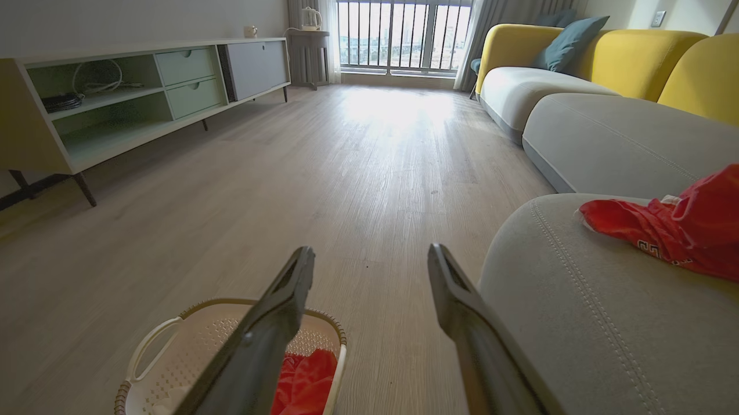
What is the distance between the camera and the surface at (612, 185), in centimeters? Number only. 80.2
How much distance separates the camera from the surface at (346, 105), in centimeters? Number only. 251.4
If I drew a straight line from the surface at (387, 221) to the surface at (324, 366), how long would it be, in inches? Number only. 23.1
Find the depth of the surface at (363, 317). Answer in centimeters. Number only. 66.2
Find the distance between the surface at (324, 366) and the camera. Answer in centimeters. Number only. 47.2
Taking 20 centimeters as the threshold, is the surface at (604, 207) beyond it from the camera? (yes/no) yes
